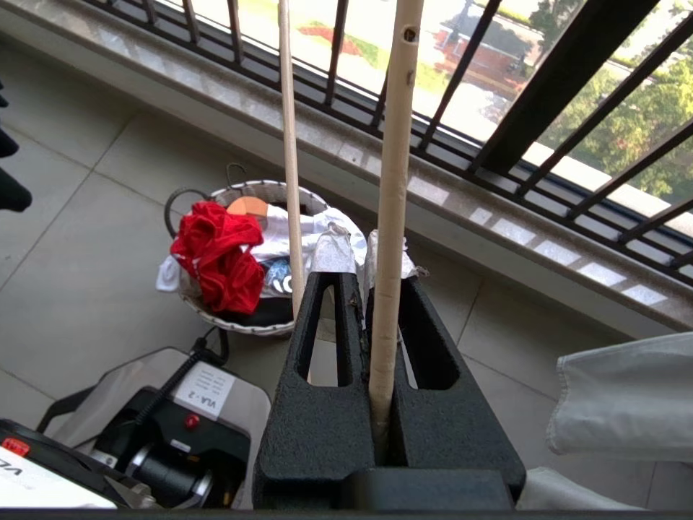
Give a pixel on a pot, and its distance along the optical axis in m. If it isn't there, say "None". None
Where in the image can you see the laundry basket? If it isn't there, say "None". (259, 195)
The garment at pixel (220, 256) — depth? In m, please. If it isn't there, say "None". 0.908 meters.
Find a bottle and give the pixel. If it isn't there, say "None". None
